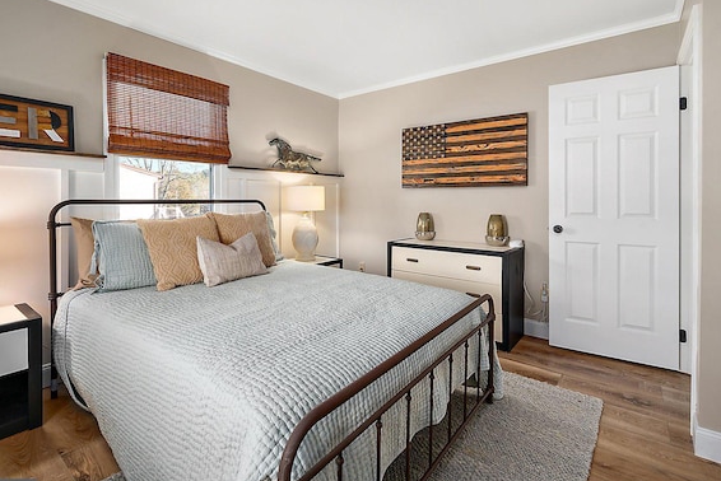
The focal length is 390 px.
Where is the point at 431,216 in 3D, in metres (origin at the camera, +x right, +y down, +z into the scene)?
(0.70, -0.23, 3.87)

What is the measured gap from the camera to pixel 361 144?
4437 millimetres

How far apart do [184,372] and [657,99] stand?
330 cm

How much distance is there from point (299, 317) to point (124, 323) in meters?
0.76

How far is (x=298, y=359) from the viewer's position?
1283 millimetres

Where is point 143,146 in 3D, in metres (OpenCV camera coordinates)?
(-1.59, -0.68, 2.83)

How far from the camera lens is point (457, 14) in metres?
2.70

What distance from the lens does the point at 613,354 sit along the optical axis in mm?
2945

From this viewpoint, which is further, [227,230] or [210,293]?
[227,230]

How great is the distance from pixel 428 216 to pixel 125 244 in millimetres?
2575

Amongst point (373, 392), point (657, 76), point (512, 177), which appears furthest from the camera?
point (512, 177)

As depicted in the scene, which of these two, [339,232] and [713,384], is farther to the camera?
[339,232]

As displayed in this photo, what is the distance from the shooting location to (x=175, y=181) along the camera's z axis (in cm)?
314

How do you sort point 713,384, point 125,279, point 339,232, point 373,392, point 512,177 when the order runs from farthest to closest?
point 339,232 > point 512,177 > point 125,279 > point 713,384 > point 373,392

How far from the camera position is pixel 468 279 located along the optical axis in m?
3.29

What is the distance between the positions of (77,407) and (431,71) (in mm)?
3825

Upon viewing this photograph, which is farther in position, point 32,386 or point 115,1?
point 115,1

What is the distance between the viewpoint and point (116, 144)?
2671 millimetres

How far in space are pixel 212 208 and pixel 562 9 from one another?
118 inches

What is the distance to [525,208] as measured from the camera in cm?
339

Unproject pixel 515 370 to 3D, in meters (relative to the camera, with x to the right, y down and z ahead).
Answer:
(1.08, 0.91, 2.74)

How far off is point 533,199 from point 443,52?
1475 mm

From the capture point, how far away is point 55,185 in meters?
2.43
